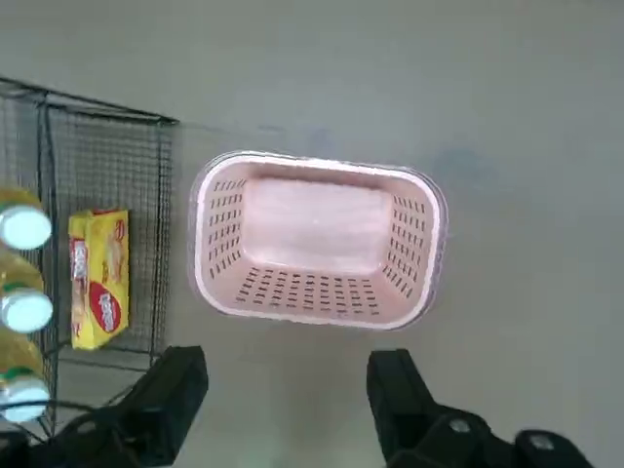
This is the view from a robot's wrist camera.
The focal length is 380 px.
Input: What would a ruler say the yellow packet is, lengthwise, in centimetres?
Output: 20.6 centimetres
Input: What size is the pink basket along its longest edge, in centimetres?
Output: 29.7 centimetres
Input: Measure the width of the pink basket from the image. I need it in centimetres.
Output: 19.9 centimetres
Input: Along the viewing direction, how far away is the pink basket, in centimetres?
Output: 54.8 centimetres
